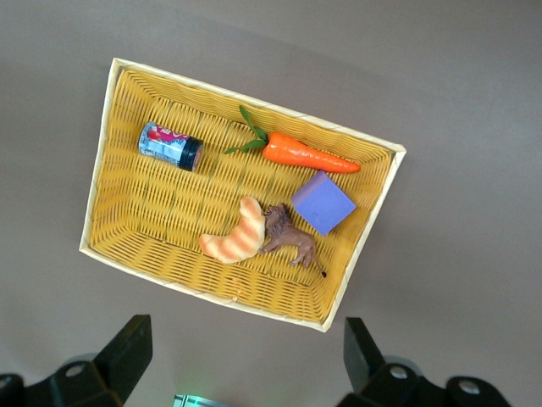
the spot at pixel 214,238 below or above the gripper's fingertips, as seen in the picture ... Above.
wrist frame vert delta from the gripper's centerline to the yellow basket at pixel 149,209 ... Up by 10 mm.
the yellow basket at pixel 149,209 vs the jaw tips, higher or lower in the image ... Higher.
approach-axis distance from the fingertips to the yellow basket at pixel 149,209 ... 360 mm.
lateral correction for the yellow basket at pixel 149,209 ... Left by 182 mm.
